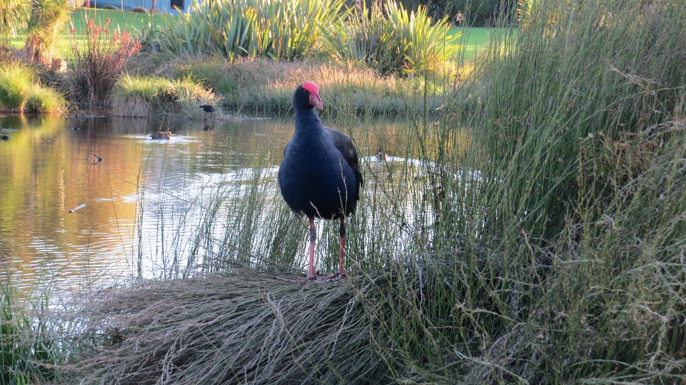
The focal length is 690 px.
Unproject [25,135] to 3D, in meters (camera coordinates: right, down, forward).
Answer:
(-5.55, -0.99, 11.98)

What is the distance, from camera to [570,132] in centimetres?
312

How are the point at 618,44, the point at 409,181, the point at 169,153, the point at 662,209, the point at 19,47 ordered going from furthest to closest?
the point at 19,47 > the point at 169,153 > the point at 409,181 > the point at 618,44 > the point at 662,209

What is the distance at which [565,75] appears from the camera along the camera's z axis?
10.1 ft

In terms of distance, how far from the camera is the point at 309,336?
2.92 meters

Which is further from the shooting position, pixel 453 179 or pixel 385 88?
pixel 385 88

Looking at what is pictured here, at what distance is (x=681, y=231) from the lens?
2254 millimetres

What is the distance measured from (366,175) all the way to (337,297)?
1.63m

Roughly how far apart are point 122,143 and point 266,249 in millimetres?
7661

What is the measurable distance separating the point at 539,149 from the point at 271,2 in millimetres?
18759

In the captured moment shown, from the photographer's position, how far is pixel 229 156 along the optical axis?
9047 millimetres

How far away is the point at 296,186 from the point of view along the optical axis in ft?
11.8

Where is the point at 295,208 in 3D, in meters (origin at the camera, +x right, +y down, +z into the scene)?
(-0.26, 0.09, 3.74)

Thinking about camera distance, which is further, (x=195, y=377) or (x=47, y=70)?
(x=47, y=70)

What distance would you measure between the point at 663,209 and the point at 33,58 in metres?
19.8

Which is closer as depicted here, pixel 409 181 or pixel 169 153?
pixel 409 181

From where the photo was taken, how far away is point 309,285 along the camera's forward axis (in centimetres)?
335

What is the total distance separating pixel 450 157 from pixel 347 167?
2.08ft

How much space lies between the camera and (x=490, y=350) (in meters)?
2.10

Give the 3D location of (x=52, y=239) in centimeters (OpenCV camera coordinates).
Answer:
(-249, 41, 589)

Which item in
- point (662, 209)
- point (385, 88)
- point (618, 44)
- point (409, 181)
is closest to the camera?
point (662, 209)

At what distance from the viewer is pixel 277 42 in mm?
20328

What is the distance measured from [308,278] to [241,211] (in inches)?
44.4
